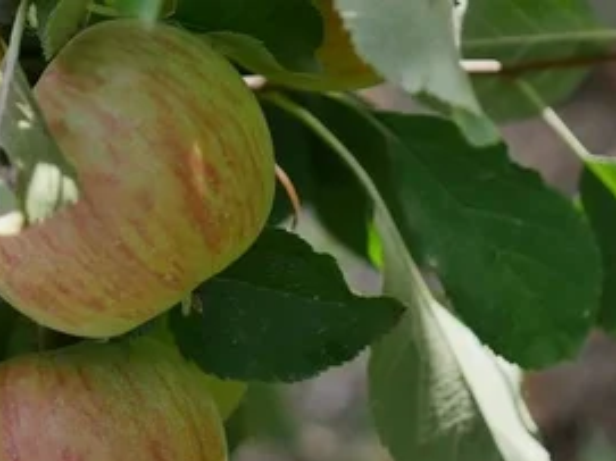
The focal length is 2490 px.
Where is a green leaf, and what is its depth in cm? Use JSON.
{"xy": [444, 384], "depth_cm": 57.7}
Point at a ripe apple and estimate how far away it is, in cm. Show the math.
Location: (135, 182)
Endpoints: (53, 328), (210, 48)
Size in the image = sqrt((210 - 53)^2 + (328 - 48)^2) = 321 px
True size: about 6.2 cm
Depth = focal length * true size / size in the image = 2490 * 6.2 / 321 = 48.1 cm
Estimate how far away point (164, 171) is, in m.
0.48
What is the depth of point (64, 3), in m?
0.48
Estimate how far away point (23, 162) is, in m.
0.46
